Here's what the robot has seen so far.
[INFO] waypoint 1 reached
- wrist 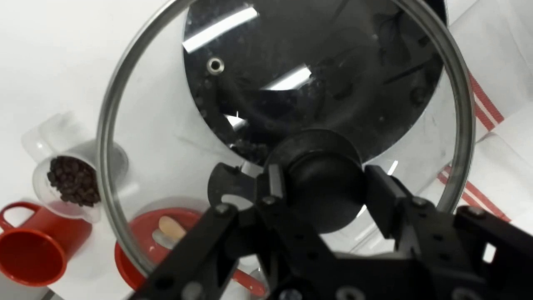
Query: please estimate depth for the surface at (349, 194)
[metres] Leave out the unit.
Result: 0.161
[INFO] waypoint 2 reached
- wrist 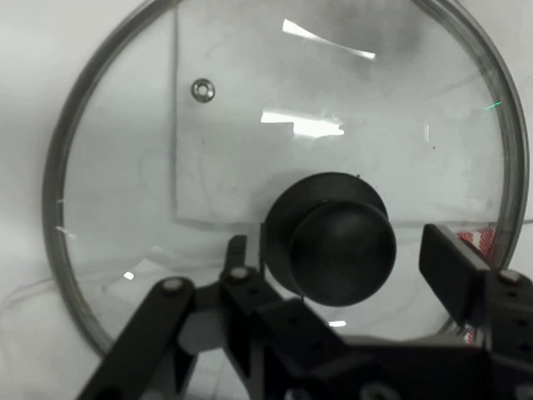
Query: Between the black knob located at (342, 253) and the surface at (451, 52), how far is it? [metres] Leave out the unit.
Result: 0.130
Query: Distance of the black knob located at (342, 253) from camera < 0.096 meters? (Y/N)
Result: N
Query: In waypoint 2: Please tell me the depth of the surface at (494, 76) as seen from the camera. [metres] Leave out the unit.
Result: 0.224
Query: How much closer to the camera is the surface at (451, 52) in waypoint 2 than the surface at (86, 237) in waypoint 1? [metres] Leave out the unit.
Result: 0.237
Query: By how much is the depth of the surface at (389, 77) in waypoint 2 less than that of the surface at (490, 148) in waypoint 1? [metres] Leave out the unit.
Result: 0.210
